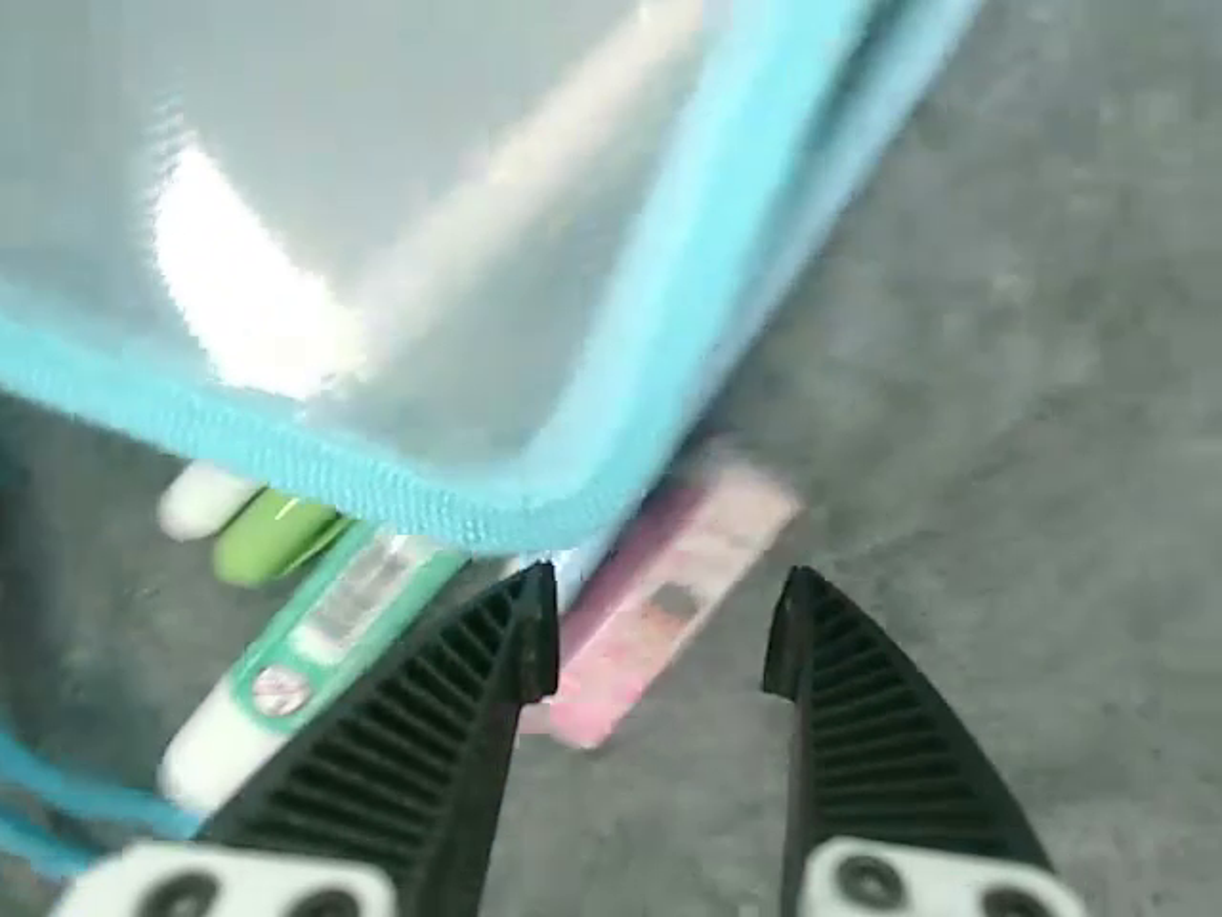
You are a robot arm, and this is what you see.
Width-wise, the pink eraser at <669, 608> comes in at 21 mm.
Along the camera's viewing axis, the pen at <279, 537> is 150 mm out.
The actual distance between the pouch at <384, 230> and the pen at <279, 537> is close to 56 mm.
